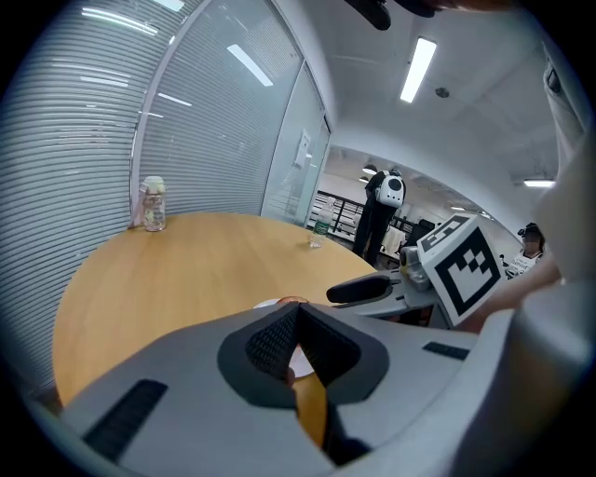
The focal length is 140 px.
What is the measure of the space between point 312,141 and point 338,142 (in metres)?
1.23

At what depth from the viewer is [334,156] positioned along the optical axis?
3.98 meters

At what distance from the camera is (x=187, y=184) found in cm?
61.3

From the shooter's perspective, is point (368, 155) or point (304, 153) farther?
point (368, 155)

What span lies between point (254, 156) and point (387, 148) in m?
2.97

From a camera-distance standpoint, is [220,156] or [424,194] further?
[424,194]

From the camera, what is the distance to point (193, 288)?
9.58 inches

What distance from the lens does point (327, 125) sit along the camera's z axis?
7.423ft

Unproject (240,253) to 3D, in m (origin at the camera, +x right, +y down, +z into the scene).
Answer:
(-0.176, 0.051, 0.412)

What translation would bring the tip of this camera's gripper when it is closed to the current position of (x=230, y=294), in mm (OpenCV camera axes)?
(-149, 67, 154)

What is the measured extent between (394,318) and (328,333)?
9.0cm

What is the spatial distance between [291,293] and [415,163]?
12.087 feet

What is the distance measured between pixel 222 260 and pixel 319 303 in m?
0.28

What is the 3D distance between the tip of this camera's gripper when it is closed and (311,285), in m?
0.27

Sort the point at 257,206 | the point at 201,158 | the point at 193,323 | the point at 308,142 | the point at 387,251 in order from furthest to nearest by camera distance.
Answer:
the point at 387,251
the point at 308,142
the point at 257,206
the point at 201,158
the point at 193,323

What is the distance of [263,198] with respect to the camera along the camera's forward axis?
135.3 cm

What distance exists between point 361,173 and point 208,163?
14.322 feet

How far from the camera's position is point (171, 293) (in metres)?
0.21

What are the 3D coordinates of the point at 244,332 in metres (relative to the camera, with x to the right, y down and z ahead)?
(-0.028, 0.049, 0.062)

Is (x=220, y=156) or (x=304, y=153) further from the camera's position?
(x=304, y=153)

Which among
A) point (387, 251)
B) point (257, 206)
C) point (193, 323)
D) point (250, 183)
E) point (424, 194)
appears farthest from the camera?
point (424, 194)

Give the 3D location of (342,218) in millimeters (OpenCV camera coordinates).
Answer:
(1131, -480, 3495)

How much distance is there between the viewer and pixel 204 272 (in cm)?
29.5

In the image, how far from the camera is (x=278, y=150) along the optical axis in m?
1.25

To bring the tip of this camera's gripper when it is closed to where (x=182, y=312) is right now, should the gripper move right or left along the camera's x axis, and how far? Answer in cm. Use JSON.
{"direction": "left", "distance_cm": 21.0}

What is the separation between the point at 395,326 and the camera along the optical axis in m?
0.06

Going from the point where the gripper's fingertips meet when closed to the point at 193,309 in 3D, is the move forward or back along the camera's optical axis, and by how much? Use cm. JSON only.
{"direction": "forward", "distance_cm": 9.2}
